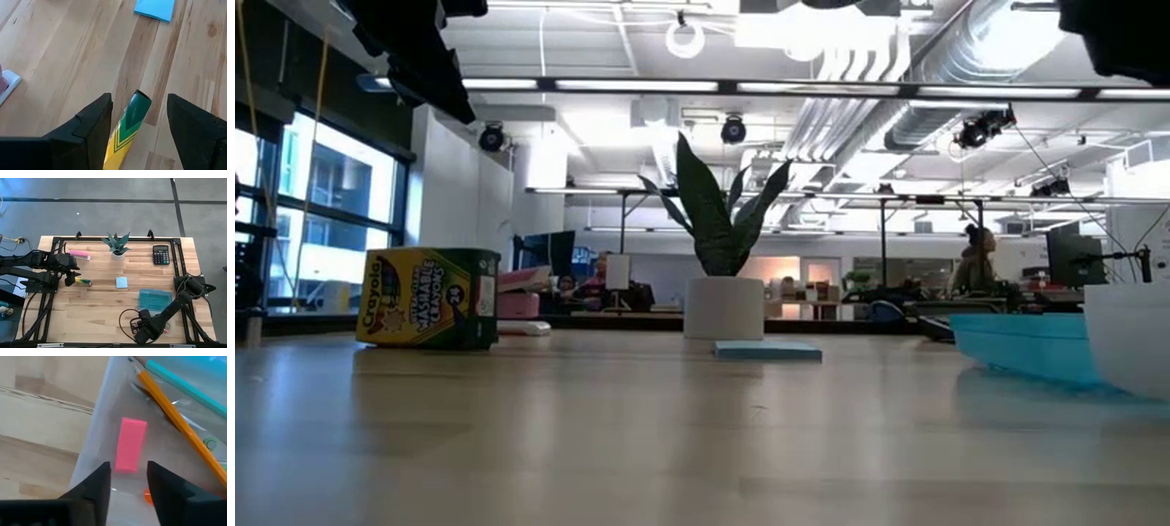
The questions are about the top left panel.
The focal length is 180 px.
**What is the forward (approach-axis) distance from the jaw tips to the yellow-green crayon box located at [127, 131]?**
Roughly 9.4 cm ahead of the tips.

